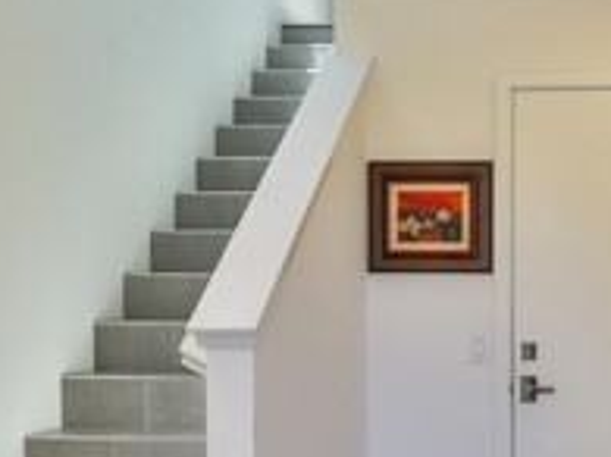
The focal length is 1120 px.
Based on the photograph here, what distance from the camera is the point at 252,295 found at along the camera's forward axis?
3080 millimetres

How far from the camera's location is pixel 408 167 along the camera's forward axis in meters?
4.23

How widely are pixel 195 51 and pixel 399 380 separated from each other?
2.12 meters

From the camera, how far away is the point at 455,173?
4.18 meters

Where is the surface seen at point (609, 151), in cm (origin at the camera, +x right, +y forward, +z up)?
(111, 406, 29)

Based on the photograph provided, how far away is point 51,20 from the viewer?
170 inches

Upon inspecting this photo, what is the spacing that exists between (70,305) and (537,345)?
173cm

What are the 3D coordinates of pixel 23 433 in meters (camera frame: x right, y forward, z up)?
(-0.93, 4.11, -0.71)

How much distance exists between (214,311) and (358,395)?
1228 mm

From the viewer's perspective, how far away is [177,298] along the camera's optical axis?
476 centimetres

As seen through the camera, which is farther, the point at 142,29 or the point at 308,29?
the point at 308,29

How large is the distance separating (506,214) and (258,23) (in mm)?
2822

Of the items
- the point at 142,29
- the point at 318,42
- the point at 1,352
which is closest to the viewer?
the point at 1,352

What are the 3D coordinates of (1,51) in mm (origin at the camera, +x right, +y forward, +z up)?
(-929, 4023, 551)

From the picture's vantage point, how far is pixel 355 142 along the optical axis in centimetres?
411

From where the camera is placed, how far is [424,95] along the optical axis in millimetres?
4262

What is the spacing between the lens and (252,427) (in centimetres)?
299

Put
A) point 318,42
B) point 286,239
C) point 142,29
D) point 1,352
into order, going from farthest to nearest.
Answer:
point 318,42 → point 142,29 → point 1,352 → point 286,239

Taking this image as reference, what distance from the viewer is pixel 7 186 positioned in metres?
4.04

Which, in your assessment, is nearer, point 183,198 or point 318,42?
point 183,198

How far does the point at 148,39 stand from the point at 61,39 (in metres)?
0.76

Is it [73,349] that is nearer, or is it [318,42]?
[73,349]

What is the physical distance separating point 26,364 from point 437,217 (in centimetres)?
150
